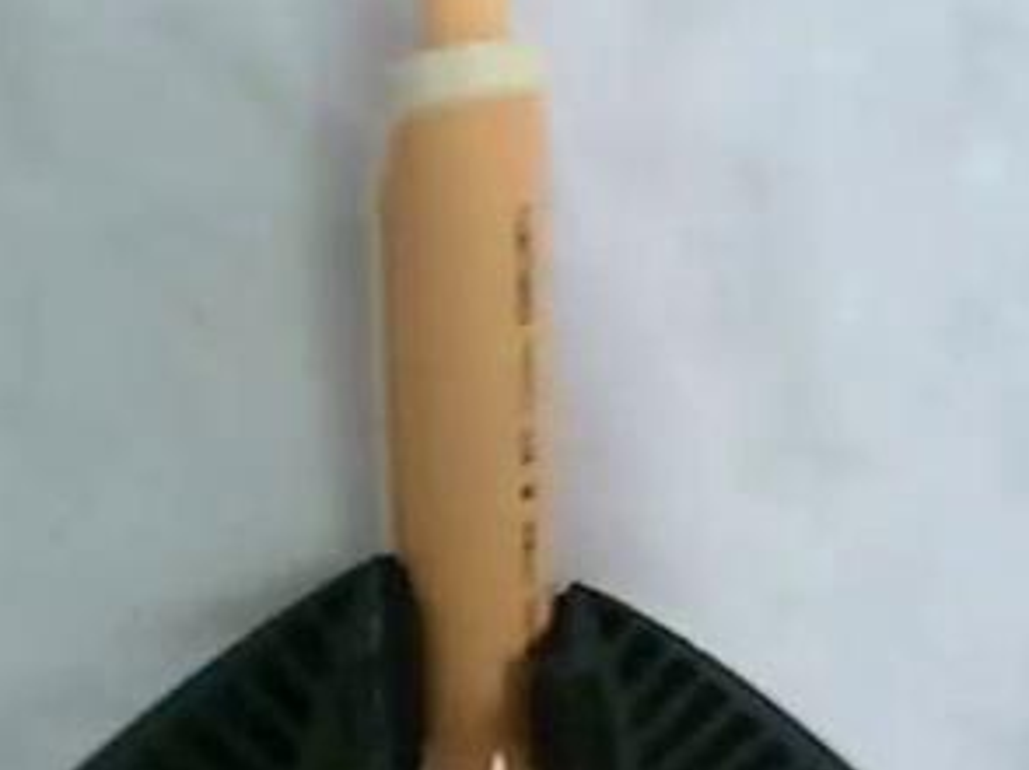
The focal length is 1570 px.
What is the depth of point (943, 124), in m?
0.117
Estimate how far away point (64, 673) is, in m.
0.127
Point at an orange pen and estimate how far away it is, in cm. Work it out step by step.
Position in the image: (463, 176)
Edge pixels: (413, 581), (542, 578)
Span in the image = sqrt((542 - 413)**2 + (581 - 578)**2) = 129 px
Physical span ~ 1.0 cm
Distance from the camera = focal length * physical span / span in the image = 1570 * 1.0 / 129 = 12.2 cm
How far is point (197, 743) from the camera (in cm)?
10.7
